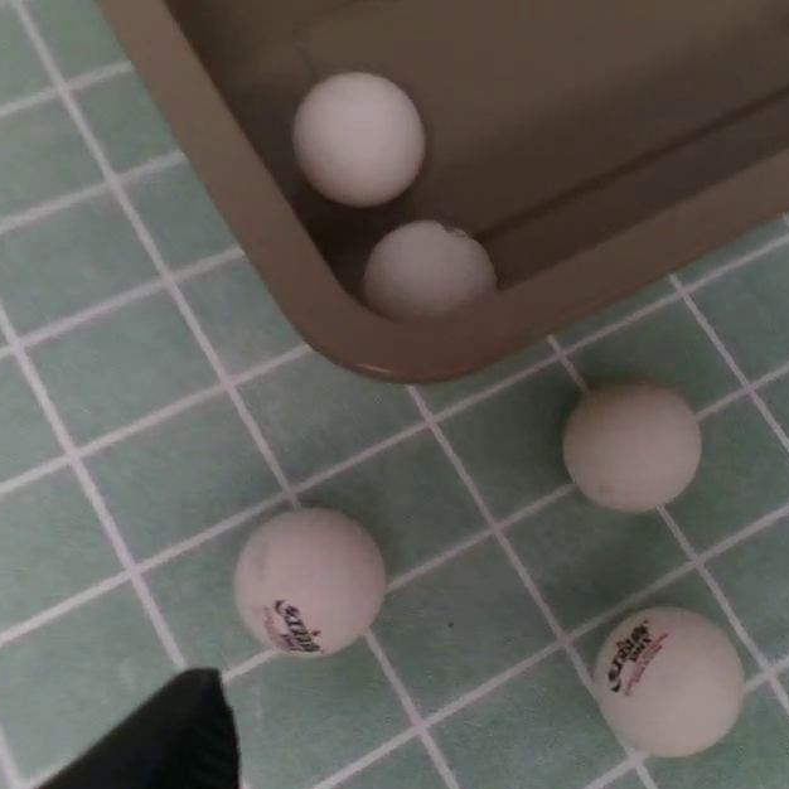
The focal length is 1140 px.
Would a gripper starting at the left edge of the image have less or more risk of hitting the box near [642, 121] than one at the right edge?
less
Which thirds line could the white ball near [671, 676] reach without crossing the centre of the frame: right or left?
right
